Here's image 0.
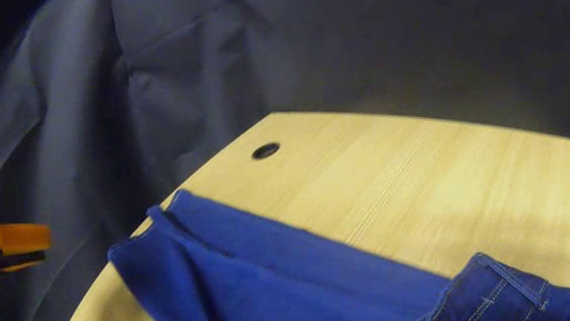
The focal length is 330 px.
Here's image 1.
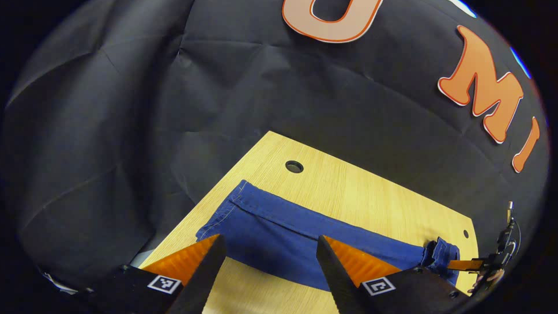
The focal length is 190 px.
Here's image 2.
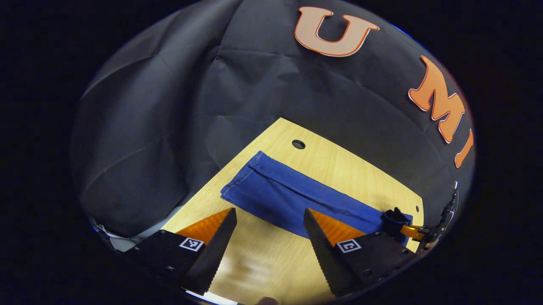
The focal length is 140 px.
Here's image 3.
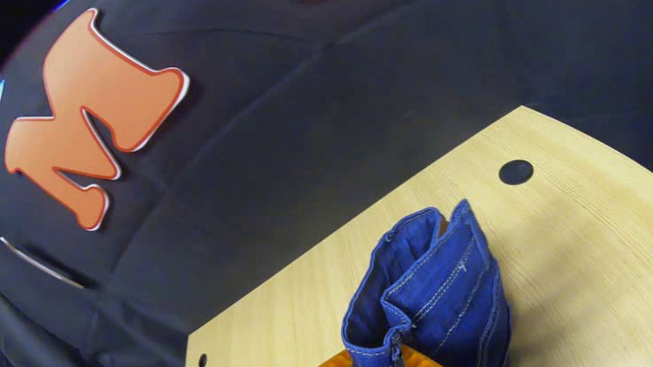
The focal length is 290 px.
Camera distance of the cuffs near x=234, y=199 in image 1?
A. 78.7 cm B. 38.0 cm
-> B. 38.0 cm
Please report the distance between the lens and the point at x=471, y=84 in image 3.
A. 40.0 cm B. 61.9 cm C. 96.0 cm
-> A. 40.0 cm
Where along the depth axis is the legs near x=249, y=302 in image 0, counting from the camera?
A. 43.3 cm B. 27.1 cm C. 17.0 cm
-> B. 27.1 cm
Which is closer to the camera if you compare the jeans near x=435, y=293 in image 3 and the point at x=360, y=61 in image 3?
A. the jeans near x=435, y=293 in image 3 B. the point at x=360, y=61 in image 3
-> A. the jeans near x=435, y=293 in image 3
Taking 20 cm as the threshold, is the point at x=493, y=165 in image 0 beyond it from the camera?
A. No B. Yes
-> B. Yes
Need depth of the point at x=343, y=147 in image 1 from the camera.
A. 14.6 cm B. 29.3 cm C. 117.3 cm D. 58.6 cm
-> D. 58.6 cm
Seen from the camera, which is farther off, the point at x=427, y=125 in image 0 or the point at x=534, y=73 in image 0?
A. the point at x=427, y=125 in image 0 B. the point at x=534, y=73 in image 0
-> A. the point at x=427, y=125 in image 0
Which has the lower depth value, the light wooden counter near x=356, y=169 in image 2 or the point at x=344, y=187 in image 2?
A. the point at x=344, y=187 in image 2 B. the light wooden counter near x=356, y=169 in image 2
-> A. the point at x=344, y=187 in image 2
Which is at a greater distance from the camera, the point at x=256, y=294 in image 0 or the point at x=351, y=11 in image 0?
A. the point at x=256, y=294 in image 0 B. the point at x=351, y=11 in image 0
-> B. the point at x=351, y=11 in image 0
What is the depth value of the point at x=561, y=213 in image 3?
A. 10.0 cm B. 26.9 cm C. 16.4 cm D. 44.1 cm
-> B. 26.9 cm
